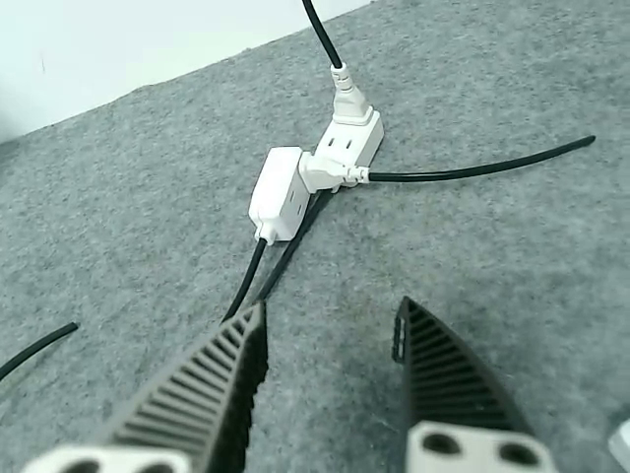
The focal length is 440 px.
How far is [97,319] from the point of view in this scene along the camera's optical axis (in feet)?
0.852

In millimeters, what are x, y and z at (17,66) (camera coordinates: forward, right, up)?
(396, -265, 154)

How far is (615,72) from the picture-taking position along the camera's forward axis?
0.273 metres

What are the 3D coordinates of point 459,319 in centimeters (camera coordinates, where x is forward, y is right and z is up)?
(20.1, 6.6, -3.7)

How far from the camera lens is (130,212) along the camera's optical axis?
0.315 metres

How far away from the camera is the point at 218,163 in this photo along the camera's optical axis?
324 millimetres

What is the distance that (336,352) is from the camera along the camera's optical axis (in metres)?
0.207

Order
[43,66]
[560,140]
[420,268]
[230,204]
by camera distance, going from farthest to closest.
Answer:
[43,66] > [230,204] > [560,140] > [420,268]

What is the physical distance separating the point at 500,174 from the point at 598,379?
0.117m

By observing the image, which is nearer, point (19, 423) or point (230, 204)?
point (19, 423)

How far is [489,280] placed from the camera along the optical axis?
209 millimetres

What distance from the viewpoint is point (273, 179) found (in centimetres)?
24.4

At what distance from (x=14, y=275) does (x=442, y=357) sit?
1.025 feet

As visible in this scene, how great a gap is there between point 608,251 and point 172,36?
381 millimetres

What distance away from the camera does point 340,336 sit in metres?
0.212

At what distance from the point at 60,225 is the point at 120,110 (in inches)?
5.49

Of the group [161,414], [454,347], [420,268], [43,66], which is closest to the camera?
[161,414]

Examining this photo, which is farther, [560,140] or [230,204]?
[230,204]

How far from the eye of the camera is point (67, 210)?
33.6 centimetres

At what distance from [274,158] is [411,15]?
0.220 metres

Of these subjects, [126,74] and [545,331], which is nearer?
[545,331]

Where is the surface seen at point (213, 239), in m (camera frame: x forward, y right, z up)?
(0.276, -0.062, -0.001)

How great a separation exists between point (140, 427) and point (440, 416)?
0.055m
